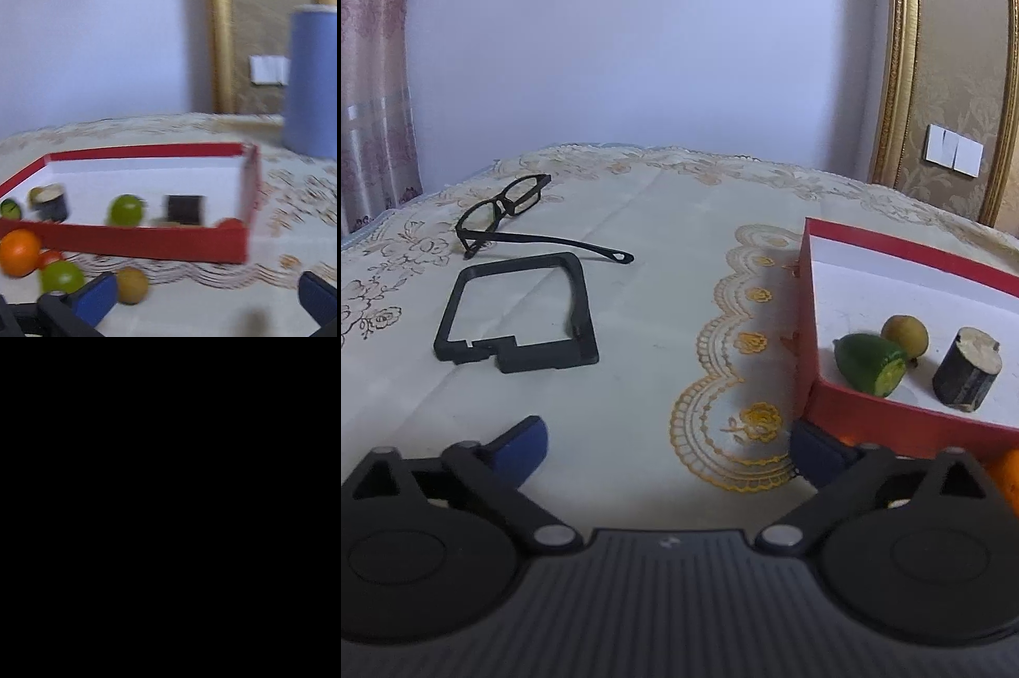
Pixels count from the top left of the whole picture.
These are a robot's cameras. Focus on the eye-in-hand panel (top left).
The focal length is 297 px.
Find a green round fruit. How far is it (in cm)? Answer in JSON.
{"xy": [63, 277], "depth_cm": 18.0}
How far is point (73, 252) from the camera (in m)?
0.25
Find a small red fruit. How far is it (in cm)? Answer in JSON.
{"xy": [49, 257], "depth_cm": 20.7}
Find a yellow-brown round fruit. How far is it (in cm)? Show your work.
Pixel: (131, 285)
Opposite edges: (131, 267), (135, 304)
Span in pixels = sqrt((135 - 131)**2 + (304 - 267)**2) = 37 px
True span ~ 2.5 cm
Depth = focal length * true span / span in pixels = 297 * 2.5 / 37 = 20.1 cm
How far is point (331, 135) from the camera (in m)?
0.40
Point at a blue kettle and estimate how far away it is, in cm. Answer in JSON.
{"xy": [330, 83], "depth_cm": 36.5}
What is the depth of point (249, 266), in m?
0.22
